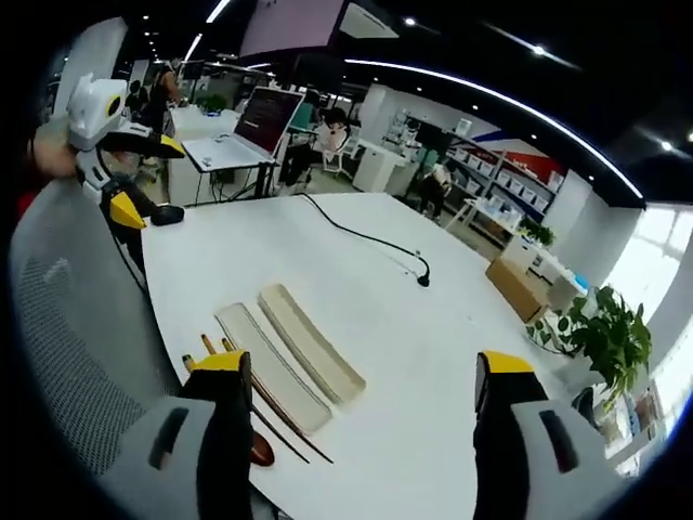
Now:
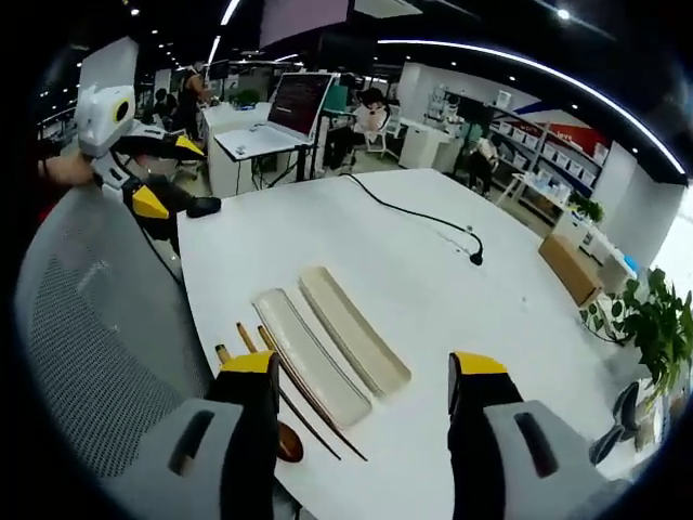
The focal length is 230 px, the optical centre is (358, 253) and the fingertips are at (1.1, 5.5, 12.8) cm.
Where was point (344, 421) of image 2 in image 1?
[308, 427]
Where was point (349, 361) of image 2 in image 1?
[307, 372]
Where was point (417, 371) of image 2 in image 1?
[369, 380]
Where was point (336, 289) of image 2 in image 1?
[293, 306]
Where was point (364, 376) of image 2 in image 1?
[322, 386]
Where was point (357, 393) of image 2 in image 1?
[317, 401]
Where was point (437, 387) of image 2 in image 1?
[392, 395]
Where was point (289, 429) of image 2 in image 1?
[259, 436]
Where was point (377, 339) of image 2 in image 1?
[333, 352]
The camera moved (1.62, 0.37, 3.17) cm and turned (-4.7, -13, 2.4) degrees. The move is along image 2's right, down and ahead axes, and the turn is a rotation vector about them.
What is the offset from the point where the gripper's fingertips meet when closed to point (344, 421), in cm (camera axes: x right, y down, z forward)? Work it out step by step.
Match in image 1: (308, 427)
Lens distortion: too large to triangulate
Depth ≈ 22.4 cm
Right of the camera ≈ -1.6 cm
Down from the camera ≈ 20.5 cm
From the fingertips = (right, down, depth) - fingertips = (-1.6, 20.5, 22.4) - (1.1, 5.5, 12.8) = (-2.7, 15.0, 9.6) cm
Between the fingers? no
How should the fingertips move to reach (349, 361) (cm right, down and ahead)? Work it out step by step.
Match in image 1: (307, 372)
Lens distortion: too large to triangulate
Depth ≈ 29.3 cm
Right of the camera ≈ -1.2 cm
Down from the camera ≈ 14.9 cm
From the fingertips = (right, down, depth) - fingertips = (-1.2, 14.9, 29.3) - (1.1, 5.5, 12.8) = (-2.3, 9.4, 16.5) cm
Between the fingers? no
